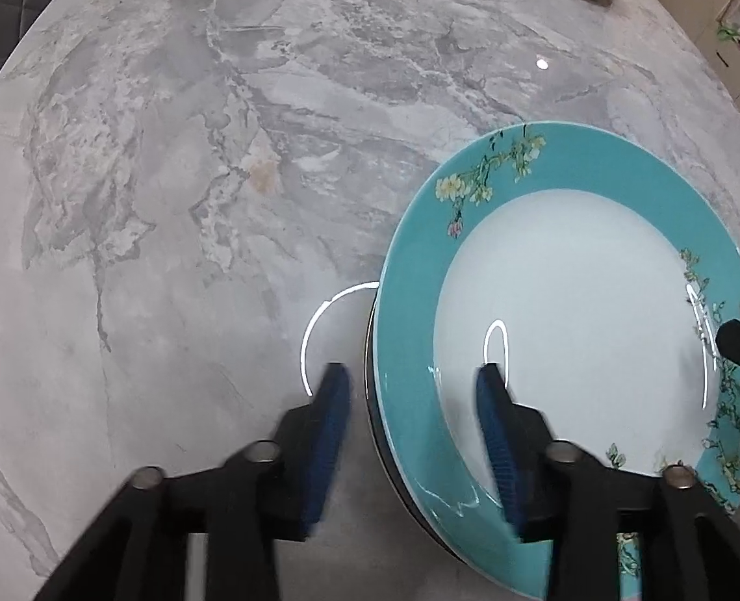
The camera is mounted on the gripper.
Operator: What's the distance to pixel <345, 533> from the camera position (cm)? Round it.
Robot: 14 cm.
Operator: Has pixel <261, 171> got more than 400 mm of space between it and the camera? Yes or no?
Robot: No.
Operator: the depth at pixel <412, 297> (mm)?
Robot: 137 mm.
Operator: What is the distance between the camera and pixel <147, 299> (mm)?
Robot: 162 mm.
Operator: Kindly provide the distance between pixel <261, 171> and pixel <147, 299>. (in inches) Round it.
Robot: 3 in.
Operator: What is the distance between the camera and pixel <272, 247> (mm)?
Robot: 175 mm.
